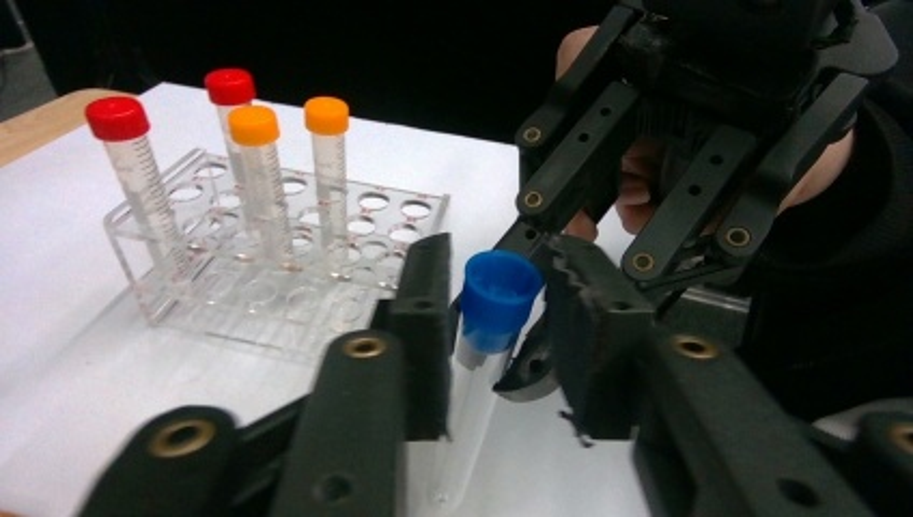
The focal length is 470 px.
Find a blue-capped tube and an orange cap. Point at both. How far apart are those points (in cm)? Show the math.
Blue-capped tube: pixel (502, 285), depth ≈ 10.2 cm
Orange cap: pixel (324, 108), depth ≈ 22.3 cm
Offset across the image ≈ 10.6 cm
Depth offset = 22.3 − 10.2 = 12.1 cm
Distance = √(offset across the image² + depth offset²) = √(10.6² + 12.1²) = 16.1 cm
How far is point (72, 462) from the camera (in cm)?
20.3
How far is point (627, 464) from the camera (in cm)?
23.1
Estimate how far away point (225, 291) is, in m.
0.243
